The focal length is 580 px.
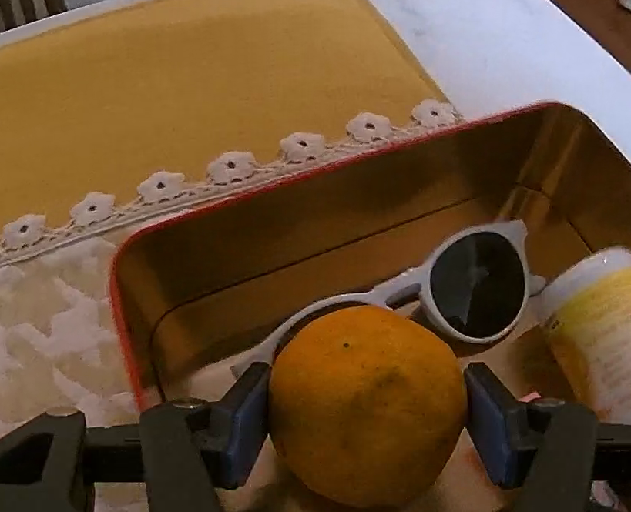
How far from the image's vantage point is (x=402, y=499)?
13.2 centimetres

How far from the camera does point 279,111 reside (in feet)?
0.944

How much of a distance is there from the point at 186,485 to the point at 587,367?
139 millimetres

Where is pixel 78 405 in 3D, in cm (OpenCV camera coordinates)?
(-9.4, 5.8, 20.7)

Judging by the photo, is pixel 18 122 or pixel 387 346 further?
pixel 18 122

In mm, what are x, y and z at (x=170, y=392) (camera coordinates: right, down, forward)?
(-53, 49, 201)

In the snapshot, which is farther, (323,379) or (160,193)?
(160,193)

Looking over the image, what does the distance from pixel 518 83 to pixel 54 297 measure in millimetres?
267

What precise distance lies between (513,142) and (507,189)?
0.092 feet

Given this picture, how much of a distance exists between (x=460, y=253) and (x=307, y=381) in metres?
0.100

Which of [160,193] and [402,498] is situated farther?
[160,193]

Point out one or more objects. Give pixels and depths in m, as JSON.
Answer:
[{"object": "yellow-white bottle", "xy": [629, 332], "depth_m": 0.162}, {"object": "yellow mat", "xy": [105, 94], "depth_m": 0.299}, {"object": "red tin tray", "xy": [298, 179], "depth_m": 0.183}]

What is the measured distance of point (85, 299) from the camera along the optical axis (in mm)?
232

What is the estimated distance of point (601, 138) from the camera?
19.2 centimetres

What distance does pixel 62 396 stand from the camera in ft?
0.685

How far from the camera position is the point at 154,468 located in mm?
80

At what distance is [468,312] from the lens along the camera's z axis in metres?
0.204

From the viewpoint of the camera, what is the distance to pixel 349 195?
7.80 inches
